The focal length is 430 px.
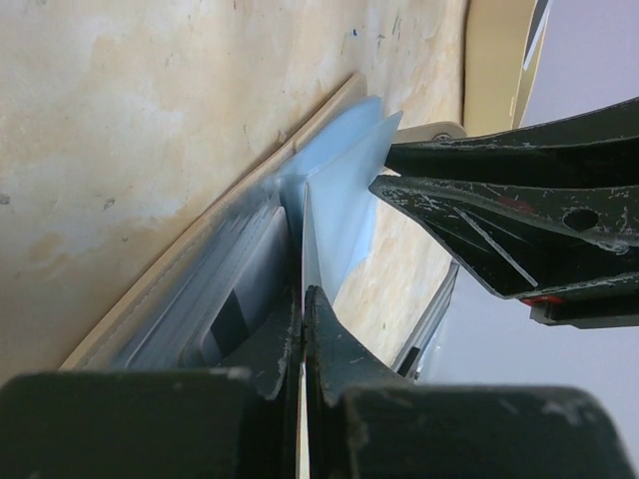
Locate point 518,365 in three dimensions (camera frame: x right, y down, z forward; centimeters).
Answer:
(32.0, 20.3, 70.2)

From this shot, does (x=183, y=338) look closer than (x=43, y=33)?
No

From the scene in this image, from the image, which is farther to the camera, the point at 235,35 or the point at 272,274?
the point at 272,274

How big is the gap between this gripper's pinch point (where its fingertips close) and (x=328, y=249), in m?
0.040

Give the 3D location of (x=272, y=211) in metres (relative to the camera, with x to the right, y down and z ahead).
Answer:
(-0.015, -0.009, 0.134)

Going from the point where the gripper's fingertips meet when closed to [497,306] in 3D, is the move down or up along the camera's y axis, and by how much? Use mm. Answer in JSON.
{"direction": "down", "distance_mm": 87}

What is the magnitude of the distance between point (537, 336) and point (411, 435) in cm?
73.4

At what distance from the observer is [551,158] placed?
0.536 ft

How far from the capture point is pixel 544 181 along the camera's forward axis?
17.2cm

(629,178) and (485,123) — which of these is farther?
(485,123)

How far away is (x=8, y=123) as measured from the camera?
70 mm

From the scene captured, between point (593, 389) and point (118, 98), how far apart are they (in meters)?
0.769

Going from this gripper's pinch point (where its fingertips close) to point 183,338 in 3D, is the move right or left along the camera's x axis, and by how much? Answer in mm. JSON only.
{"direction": "left", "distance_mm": 28}

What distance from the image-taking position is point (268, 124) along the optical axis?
0.447 feet

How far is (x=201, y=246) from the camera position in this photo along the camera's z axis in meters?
0.117

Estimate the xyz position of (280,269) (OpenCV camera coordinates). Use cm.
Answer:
(-1.3, 1.0, 14.1)

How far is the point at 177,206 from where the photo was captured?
11.1 centimetres

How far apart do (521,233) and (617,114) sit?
51mm

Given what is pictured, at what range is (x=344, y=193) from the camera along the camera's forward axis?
180mm

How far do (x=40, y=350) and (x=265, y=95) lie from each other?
0.295 feet

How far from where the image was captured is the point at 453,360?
0.757 metres

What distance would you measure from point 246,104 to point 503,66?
263 mm

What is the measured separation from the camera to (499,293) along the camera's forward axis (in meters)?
0.182

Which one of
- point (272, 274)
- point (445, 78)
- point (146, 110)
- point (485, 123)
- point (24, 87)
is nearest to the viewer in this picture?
point (24, 87)

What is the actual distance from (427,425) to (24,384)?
3.2 centimetres

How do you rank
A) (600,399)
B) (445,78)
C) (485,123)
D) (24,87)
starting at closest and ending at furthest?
(24,87) < (445,78) < (485,123) < (600,399)

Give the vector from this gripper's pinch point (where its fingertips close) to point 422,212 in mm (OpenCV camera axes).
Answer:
(47, -30, 28)
